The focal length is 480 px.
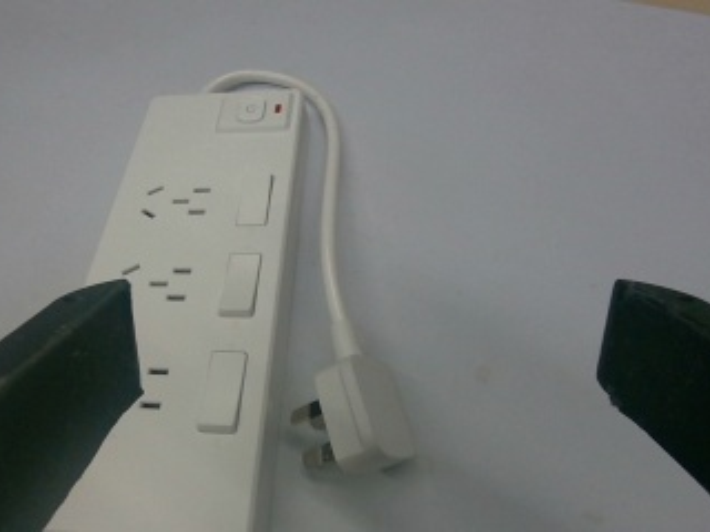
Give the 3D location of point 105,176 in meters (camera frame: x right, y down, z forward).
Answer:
(-0.142, -0.051, 0.265)

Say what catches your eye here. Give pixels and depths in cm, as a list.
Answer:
- white plug (356,426): 15.4 cm

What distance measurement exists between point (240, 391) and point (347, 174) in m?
0.13

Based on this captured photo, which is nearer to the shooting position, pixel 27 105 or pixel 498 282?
pixel 498 282

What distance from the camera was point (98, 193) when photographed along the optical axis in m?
0.26

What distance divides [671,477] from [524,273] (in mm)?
90

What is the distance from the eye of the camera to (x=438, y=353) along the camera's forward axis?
0.661 feet

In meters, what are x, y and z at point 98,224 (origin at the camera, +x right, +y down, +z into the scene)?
(-0.136, -0.022, 0.246)

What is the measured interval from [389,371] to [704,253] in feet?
0.49

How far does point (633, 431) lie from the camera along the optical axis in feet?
0.60

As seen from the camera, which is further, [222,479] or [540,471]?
[540,471]

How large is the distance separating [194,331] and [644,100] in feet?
0.86

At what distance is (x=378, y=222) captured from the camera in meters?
0.24

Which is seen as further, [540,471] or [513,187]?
[513,187]

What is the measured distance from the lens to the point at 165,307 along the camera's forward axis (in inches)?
7.52

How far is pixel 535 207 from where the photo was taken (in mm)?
238

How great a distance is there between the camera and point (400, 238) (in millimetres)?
232

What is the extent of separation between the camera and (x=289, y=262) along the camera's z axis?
0.21 metres
